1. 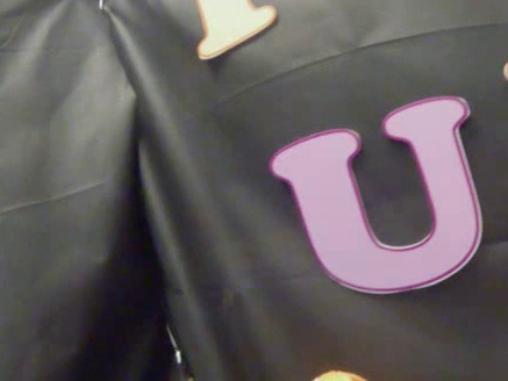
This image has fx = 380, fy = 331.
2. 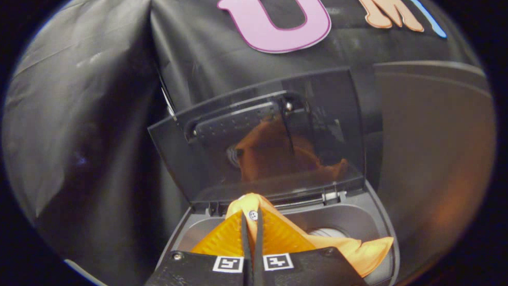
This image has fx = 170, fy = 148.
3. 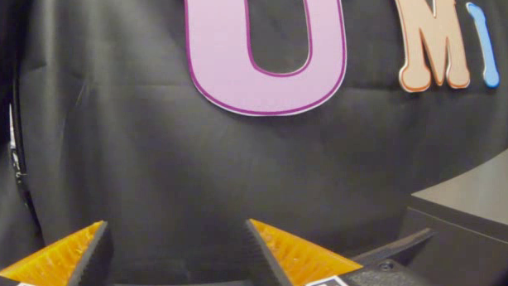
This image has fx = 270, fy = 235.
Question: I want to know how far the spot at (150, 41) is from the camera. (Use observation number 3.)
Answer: 363 mm

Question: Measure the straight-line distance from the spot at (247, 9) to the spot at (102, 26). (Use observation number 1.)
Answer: 349 mm

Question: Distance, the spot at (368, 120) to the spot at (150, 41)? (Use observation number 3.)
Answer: 386 mm

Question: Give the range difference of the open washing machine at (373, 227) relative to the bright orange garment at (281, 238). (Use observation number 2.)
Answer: 59 mm

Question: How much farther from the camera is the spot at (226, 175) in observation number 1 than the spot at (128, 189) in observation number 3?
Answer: 275 mm

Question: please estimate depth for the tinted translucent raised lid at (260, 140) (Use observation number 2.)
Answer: 228 mm

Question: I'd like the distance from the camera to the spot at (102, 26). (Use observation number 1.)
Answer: 748 mm

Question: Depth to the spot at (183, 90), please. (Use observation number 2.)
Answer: 421 mm

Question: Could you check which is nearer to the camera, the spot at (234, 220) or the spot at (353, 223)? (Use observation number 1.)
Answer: The spot at (353, 223)

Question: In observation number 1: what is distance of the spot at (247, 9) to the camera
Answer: 647 mm

